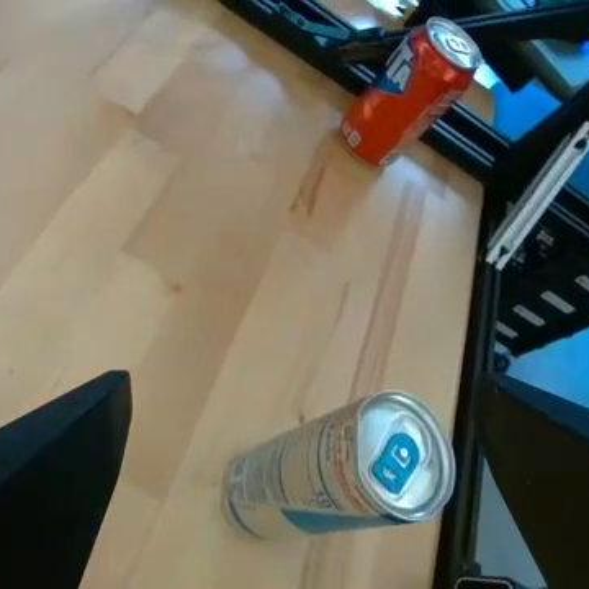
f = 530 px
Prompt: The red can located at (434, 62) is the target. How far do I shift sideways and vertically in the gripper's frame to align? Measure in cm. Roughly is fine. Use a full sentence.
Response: Aligning the claw with the red can located at (434, 62) in the end effector's frame takes 13 centimeters to the right and 9 centimeters up.

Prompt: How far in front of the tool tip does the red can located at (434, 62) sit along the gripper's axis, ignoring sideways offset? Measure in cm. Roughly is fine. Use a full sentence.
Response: To be level with the red can located at (434, 62), the gripper must still advance 35 centimeters.

